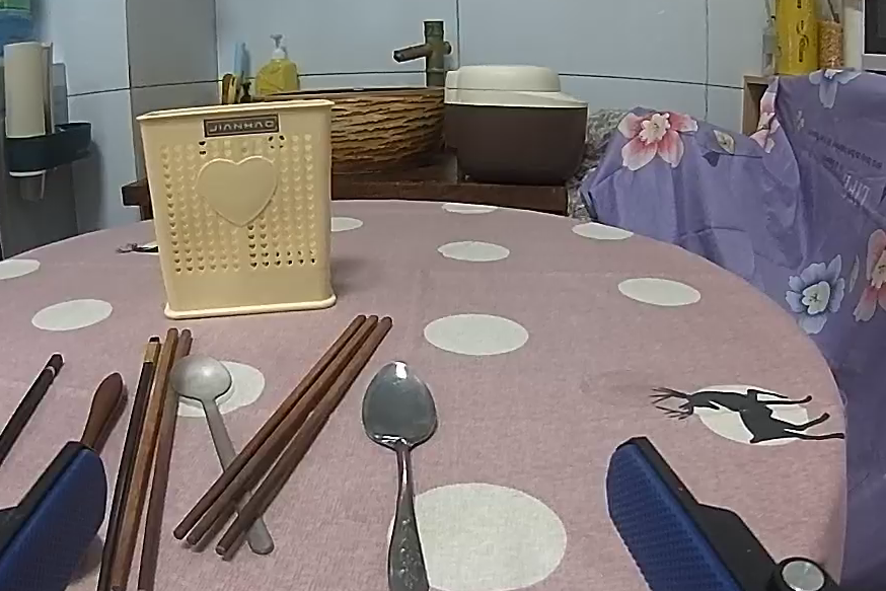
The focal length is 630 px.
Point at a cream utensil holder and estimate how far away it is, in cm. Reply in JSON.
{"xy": [238, 181], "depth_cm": 44.1}
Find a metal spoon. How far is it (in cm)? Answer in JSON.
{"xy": [395, 411], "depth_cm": 30.5}
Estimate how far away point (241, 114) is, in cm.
42.5
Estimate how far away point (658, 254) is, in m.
0.583
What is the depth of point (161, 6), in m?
1.201
